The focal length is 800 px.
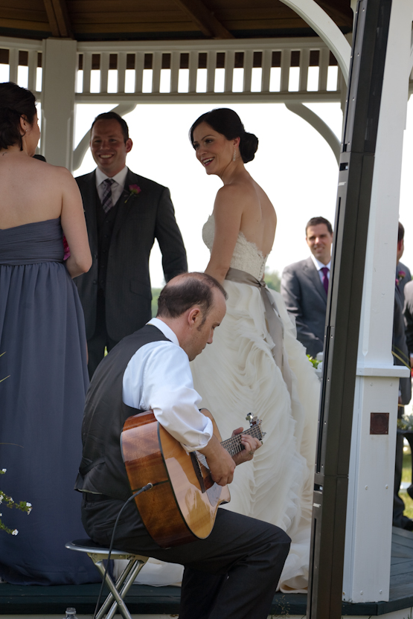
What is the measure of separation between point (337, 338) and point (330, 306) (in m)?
0.11

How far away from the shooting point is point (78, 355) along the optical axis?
382cm

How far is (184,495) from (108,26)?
4.44 meters

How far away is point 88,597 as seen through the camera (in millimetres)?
3401

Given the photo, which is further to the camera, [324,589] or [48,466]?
[48,466]

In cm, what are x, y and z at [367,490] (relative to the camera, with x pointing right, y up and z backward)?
(74, -83, -368)

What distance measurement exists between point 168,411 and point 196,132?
7.18ft

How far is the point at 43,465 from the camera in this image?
143 inches

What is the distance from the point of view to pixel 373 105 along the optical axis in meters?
2.21

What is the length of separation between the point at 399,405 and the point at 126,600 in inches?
150

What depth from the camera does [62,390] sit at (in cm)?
372

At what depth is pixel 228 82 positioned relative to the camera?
6125 millimetres

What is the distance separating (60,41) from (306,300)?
124 inches

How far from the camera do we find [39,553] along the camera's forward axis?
3.59 meters

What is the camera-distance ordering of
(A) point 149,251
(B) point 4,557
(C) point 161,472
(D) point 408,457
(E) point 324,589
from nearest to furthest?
(E) point 324,589
(C) point 161,472
(B) point 4,557
(A) point 149,251
(D) point 408,457

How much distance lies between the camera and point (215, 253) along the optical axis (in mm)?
4192

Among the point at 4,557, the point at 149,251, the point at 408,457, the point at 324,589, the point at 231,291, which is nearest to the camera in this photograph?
the point at 324,589

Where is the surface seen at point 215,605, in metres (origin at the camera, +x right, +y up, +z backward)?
(0.03, -1.07, -2.86)

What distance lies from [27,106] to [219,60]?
2.87m

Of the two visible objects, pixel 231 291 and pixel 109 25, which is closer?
pixel 231 291

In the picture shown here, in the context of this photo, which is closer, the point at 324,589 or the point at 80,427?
the point at 324,589

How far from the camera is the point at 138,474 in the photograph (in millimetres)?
2675

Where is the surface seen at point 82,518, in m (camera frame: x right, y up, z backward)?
(-0.45, -0.77, -2.93)
